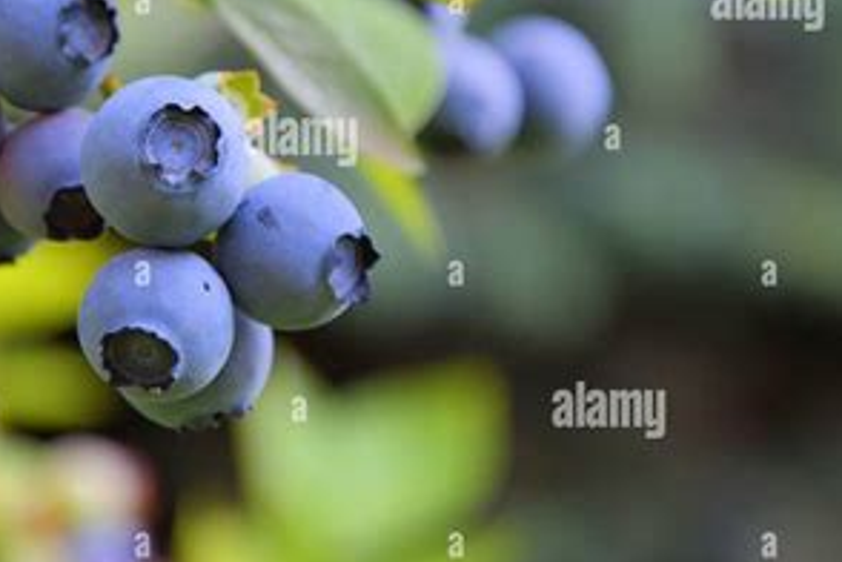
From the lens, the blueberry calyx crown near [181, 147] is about 11 inches away.
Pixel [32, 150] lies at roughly 11 inches from the camera.
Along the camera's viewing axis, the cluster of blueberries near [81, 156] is 11 inches out.
